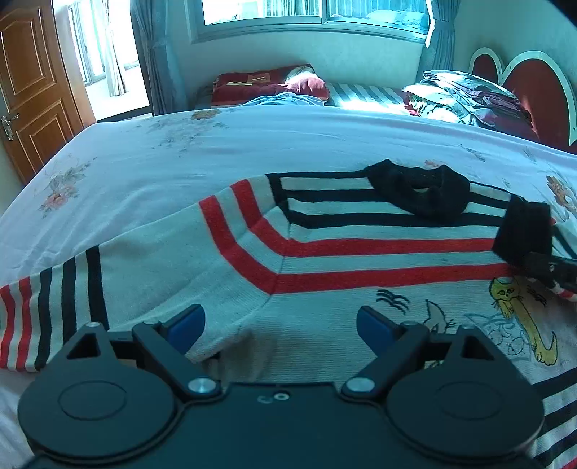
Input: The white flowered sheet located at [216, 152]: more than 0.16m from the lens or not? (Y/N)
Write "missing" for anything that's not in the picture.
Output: Y.
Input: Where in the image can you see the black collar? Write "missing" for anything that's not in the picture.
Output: [422, 191]
